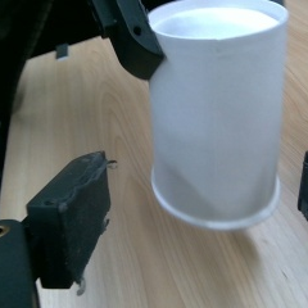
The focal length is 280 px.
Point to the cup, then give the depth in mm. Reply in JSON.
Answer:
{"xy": [218, 116], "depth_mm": 112}

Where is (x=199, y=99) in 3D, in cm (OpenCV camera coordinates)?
(1.8, -2.2, 11.0)

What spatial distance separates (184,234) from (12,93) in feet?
0.993

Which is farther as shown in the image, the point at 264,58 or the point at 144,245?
the point at 144,245

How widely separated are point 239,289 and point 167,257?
5.5 centimetres

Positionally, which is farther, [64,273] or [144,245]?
[144,245]

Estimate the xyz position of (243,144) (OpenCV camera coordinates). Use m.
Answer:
(0.039, -0.004, 0.119)

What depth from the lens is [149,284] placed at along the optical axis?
0.196 m

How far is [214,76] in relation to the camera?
10.4cm

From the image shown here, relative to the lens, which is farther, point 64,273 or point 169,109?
point 169,109

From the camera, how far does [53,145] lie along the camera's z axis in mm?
322

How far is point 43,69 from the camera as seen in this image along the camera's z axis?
450 mm

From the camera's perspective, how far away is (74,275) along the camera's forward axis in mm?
74

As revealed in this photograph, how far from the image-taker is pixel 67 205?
0.070 metres

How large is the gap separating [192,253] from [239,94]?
0.444ft

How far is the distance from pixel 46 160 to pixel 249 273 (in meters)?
0.231

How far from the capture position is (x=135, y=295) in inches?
7.62

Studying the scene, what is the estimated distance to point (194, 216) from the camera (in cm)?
14.3
